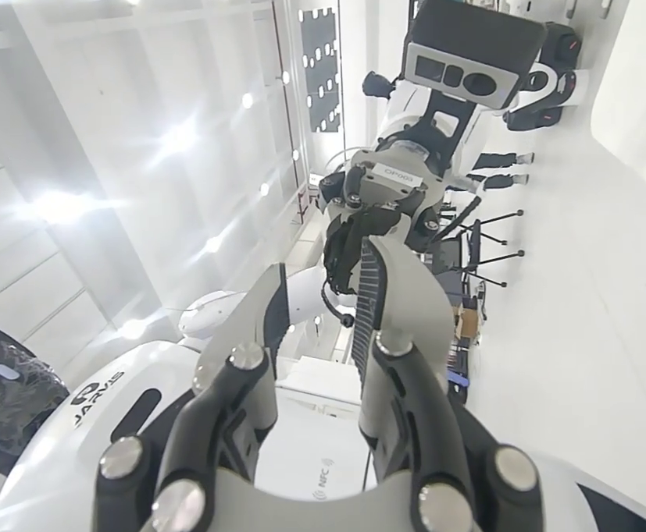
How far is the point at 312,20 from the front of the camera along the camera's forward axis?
6.799 meters

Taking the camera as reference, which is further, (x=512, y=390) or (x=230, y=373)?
(x=512, y=390)

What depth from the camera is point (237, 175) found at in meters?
6.420

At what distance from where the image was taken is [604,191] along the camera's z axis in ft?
6.746

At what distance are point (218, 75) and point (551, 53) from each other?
15.578 feet

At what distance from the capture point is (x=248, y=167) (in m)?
6.683

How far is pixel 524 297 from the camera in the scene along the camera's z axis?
3379 millimetres

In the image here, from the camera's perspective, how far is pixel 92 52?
12.285 ft

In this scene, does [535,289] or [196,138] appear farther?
[196,138]

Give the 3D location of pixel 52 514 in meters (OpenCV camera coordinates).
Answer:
(-0.261, 0.240, 0.331)

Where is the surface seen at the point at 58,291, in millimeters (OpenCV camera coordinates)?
(-2999, 288, 3866)

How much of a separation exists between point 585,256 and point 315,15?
6.856 meters

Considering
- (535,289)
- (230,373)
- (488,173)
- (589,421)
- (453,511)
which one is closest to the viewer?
(453,511)

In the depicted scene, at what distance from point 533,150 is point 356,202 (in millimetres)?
4352

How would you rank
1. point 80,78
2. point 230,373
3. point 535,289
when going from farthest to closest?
1. point 80,78
2. point 535,289
3. point 230,373

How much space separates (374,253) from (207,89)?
6.199 meters

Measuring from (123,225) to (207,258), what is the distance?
5.762 ft

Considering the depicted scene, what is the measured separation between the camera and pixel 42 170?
360.5cm

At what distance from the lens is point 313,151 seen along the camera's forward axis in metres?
8.189

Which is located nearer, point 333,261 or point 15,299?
point 333,261

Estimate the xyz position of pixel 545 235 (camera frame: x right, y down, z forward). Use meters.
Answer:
(1.885, -0.262, 2.989)

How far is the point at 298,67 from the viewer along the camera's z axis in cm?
721.3

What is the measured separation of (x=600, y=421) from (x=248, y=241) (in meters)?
6.029
